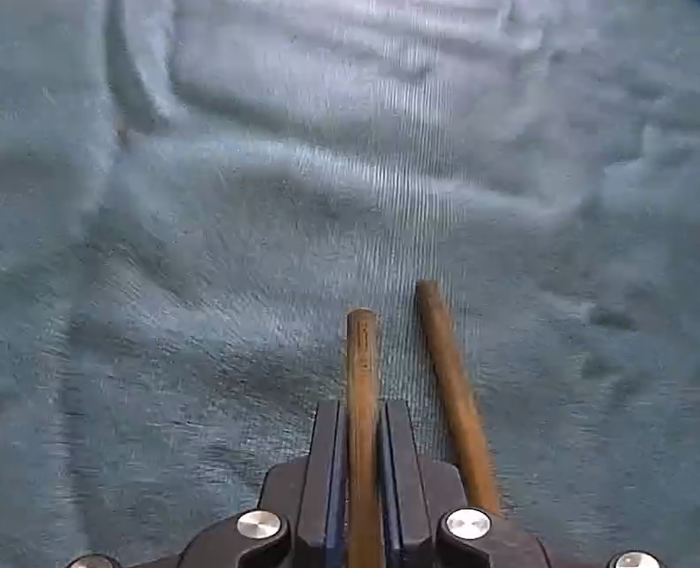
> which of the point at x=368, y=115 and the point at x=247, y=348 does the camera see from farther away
The point at x=368, y=115
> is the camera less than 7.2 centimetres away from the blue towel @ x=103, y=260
No
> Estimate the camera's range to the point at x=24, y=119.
About 17.2 centimetres
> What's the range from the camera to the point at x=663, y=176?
About 22.5 centimetres
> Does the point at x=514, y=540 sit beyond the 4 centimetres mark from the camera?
Yes
